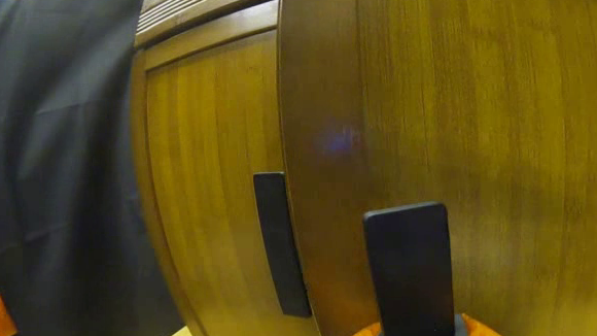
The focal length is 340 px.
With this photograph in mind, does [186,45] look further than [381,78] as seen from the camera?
Yes

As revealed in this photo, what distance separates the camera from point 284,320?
34.5 centimetres

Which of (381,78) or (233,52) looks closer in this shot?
(381,78)

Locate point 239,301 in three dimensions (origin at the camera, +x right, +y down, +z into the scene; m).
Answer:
(-0.085, 0.179, 0.374)

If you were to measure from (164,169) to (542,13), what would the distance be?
0.411 metres

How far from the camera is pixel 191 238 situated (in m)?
0.387

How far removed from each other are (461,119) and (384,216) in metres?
0.072

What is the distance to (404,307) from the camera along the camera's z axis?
110 millimetres

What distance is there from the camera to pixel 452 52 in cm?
13.5

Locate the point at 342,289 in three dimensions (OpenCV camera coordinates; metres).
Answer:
(0.018, 0.067, 0.152)

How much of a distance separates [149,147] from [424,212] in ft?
1.256

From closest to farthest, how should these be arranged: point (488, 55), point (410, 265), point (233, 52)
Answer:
point (410, 265) < point (488, 55) < point (233, 52)

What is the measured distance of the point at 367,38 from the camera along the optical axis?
13.8 centimetres

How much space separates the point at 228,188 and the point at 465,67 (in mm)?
268

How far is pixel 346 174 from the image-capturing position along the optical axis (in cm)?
14.5

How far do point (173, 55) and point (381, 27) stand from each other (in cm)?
30.7

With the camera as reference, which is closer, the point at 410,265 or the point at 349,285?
the point at 410,265

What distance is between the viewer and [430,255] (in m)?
0.107

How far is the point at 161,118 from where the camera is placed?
14.97 inches

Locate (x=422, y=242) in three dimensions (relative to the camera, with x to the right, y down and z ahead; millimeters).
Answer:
(43, 30, 107)

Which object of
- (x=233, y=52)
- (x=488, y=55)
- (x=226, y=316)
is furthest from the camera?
(x=226, y=316)

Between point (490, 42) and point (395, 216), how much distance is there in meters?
0.113

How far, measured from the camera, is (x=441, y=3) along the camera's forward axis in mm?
132
